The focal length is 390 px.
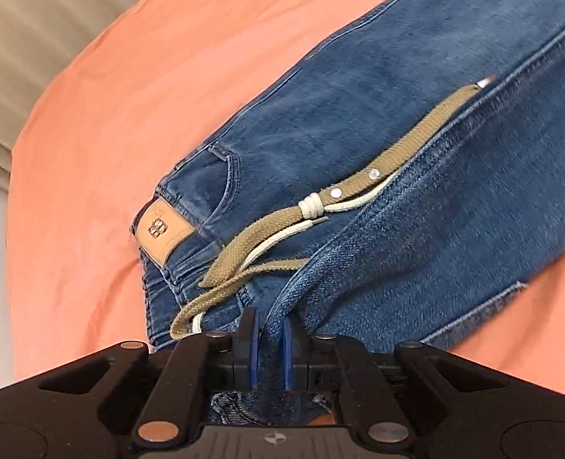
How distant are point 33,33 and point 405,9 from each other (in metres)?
1.256

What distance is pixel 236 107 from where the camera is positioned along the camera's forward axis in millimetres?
408

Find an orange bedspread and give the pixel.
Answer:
[169, 58]

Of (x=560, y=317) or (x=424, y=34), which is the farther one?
(x=424, y=34)

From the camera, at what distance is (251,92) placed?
408mm

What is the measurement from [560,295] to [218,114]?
1.205ft

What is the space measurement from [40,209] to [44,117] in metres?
0.303

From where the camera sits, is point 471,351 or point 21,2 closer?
point 471,351

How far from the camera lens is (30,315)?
1.380 ft

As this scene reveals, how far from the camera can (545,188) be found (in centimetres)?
19.5

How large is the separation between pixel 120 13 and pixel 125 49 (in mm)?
735

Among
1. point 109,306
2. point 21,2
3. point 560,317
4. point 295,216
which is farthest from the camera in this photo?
point 21,2

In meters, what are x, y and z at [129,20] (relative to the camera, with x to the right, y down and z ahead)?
(-0.329, -0.459, 0.724)

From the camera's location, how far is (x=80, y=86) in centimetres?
66.8

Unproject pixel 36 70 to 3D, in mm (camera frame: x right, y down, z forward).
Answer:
(-857, -561, 1099)

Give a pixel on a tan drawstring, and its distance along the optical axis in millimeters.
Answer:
(273,231), 297 millimeters

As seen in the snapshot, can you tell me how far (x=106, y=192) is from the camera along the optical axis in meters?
0.449

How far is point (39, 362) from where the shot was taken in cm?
37.4

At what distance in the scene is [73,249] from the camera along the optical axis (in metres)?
0.430
